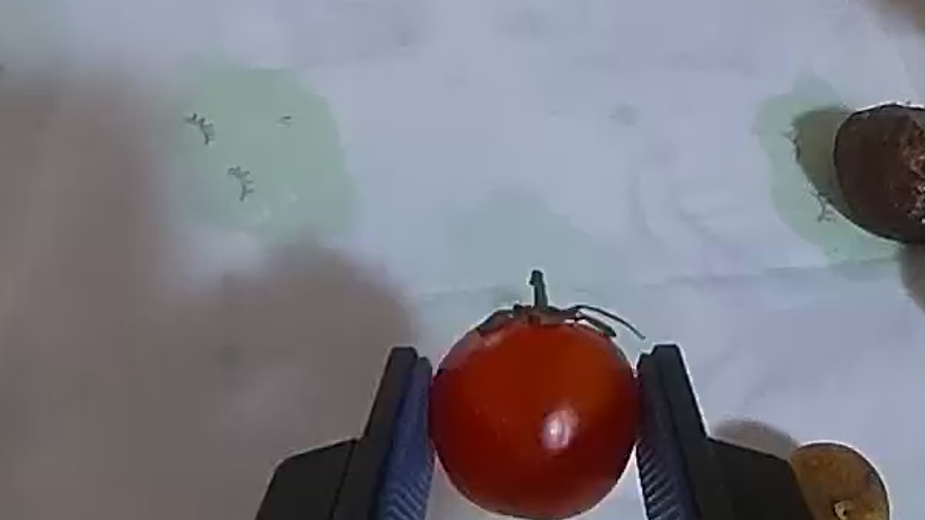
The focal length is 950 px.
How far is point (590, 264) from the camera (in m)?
0.220
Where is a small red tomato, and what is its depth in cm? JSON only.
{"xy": [539, 392], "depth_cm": 11.4}
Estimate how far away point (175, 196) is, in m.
0.219
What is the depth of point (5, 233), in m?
0.205
